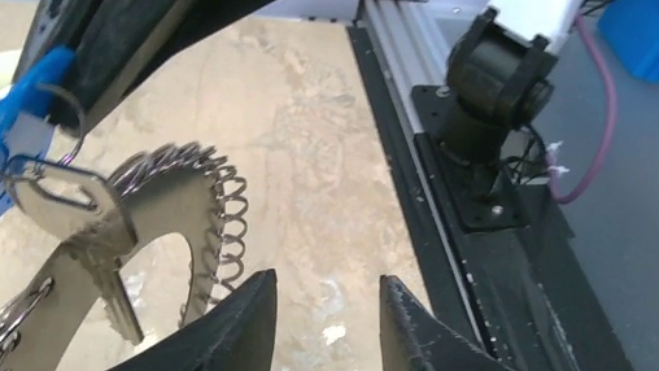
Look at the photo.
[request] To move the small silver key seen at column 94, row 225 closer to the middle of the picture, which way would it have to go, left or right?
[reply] Right.
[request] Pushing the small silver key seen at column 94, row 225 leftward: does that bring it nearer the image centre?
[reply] No.
